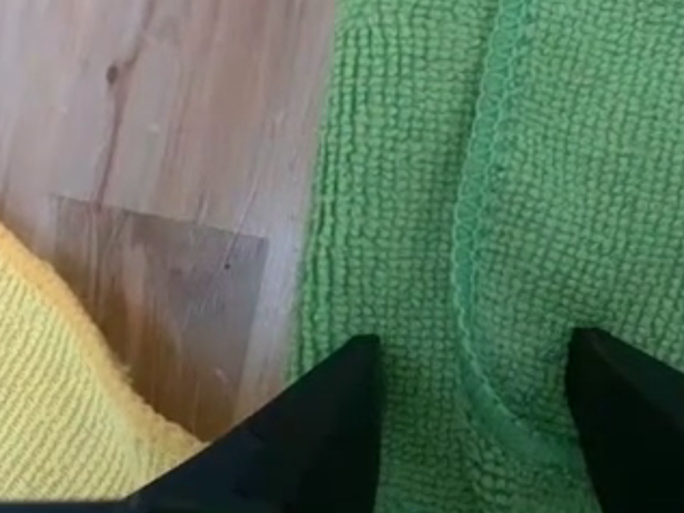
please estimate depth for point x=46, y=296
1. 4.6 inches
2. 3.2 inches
1
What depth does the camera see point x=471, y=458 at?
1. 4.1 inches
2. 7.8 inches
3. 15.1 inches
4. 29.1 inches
1
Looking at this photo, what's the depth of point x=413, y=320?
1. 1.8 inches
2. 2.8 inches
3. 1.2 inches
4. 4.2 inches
4
